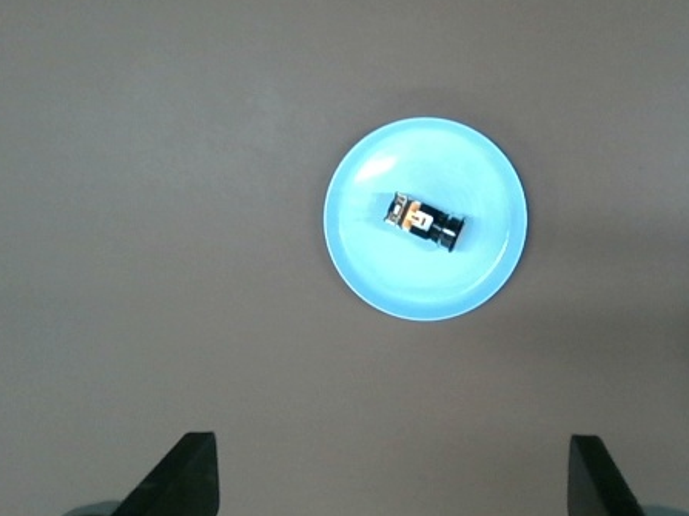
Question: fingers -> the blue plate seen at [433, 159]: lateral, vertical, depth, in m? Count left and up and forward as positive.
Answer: -0.013, 0.104, 0.401

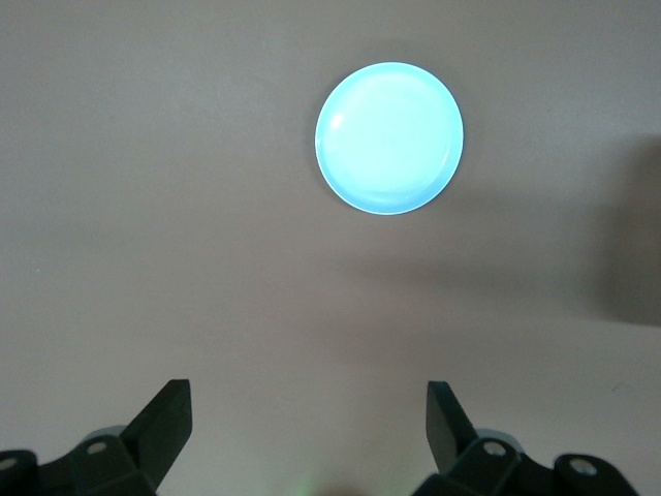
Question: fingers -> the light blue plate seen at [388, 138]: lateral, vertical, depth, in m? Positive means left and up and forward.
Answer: -0.081, 0.177, 0.369

